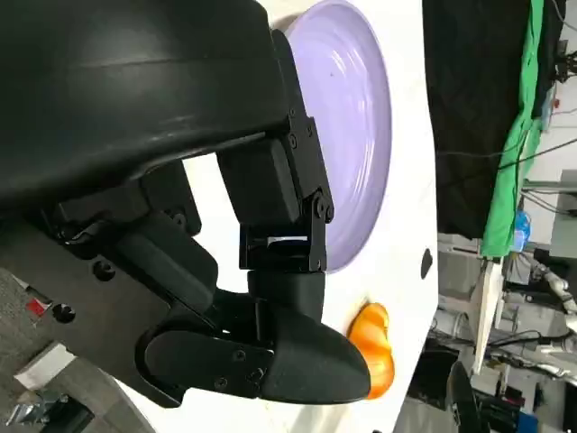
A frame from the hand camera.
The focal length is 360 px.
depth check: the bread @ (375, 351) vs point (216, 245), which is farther The bread @ (375, 351).
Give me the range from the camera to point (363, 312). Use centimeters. Around 42.6 centimetres.
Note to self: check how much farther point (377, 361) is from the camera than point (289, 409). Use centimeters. Around 5.7 centimetres.
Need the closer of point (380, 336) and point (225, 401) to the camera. Point (225, 401).
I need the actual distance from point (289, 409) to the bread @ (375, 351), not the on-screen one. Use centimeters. Around 11.8 centimetres.
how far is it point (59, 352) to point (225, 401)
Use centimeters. Around 66.2 centimetres.
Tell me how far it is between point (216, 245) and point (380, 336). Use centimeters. Around 26.4 centimetres.
